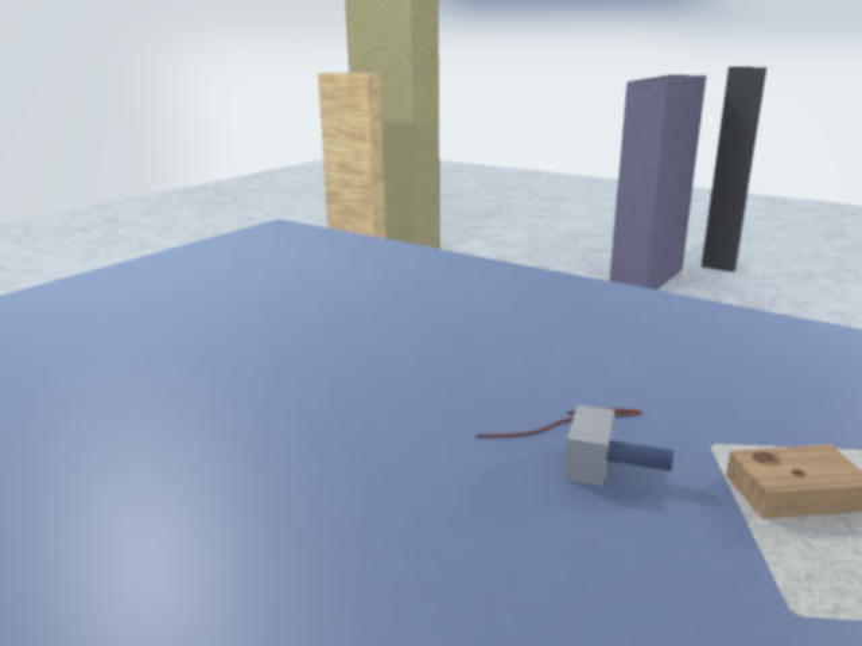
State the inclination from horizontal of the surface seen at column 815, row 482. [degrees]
2°
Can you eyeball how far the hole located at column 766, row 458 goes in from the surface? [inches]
0.3 inches
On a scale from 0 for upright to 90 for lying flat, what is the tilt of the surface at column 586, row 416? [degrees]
90°
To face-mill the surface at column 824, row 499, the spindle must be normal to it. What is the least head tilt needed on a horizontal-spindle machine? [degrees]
0°
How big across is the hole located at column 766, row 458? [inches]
1.1 inches
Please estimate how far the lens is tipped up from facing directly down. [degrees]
68°
